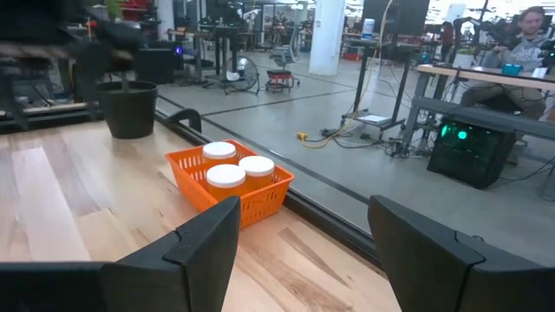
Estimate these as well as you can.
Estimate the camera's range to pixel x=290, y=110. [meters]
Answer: 3.810 meters
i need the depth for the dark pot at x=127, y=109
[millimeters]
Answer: 542 millimeters
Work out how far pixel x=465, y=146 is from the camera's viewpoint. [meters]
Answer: 2.272 meters
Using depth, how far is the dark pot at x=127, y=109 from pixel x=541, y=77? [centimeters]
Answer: 270.8 centimeters
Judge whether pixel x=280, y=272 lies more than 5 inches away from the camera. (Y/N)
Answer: Y
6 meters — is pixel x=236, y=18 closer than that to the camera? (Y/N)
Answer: Y
